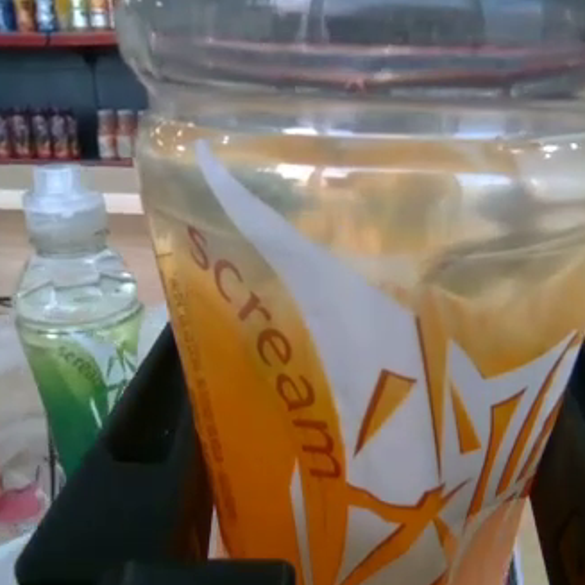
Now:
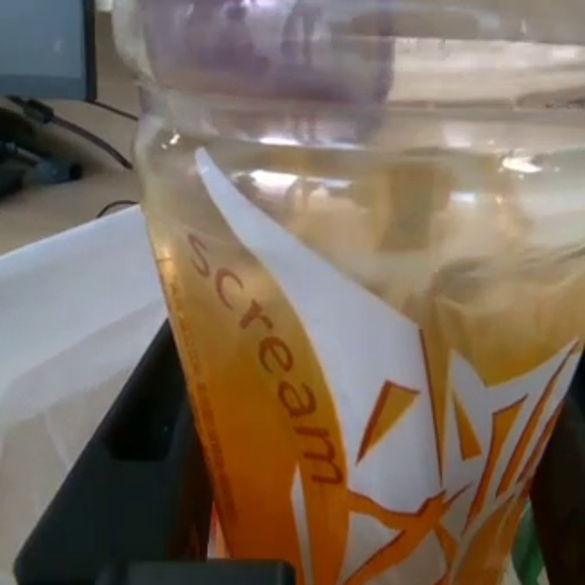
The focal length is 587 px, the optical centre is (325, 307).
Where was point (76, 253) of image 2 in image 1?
out of view
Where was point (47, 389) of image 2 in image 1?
out of view
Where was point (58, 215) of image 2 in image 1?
out of view
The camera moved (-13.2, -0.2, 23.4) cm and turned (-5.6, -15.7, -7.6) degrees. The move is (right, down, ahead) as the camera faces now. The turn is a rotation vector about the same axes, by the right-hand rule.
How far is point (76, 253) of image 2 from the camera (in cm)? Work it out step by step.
Same point in image 1: out of view, so can't triangulate
Depth ≈ 21.2 cm
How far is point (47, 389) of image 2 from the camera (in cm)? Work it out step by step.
Same point in image 1: out of view, so can't triangulate
Depth ≈ 22.8 cm
